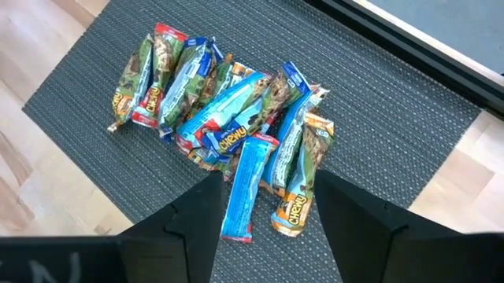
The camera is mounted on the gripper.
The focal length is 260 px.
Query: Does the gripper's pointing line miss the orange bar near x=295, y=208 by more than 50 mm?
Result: Yes.
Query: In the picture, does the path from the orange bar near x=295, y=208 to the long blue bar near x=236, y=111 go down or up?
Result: Up.
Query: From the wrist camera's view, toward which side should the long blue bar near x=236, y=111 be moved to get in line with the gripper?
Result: Right.
